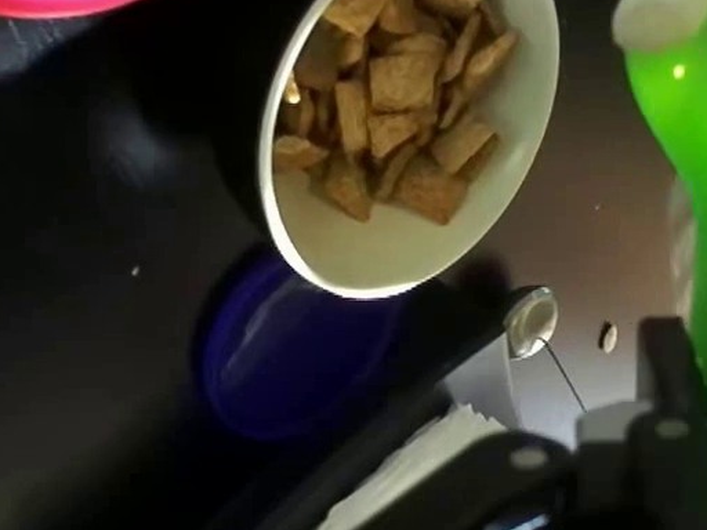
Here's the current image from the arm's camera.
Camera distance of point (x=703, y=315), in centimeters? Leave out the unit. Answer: 14.9
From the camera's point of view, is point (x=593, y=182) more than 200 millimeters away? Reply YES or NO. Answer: YES.
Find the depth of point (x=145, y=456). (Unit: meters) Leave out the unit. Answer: 0.378
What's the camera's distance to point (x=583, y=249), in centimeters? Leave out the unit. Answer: 51.4
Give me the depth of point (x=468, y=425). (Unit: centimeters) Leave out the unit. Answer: 43.0
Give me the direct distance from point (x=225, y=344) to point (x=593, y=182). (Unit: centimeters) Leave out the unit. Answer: 21.1
